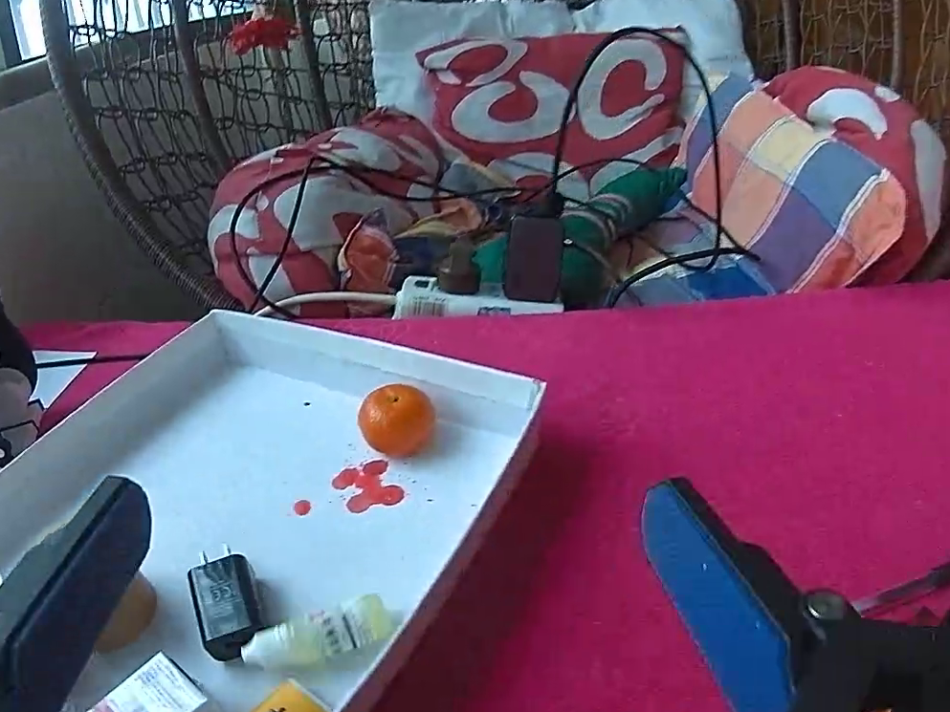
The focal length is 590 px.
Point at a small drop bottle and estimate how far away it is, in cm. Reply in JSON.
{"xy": [314, 638], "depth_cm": 20.2}
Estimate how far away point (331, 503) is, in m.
0.291
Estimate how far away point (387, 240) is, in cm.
50.4
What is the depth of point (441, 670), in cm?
20.1
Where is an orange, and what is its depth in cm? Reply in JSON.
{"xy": [393, 414], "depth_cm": 30.3}
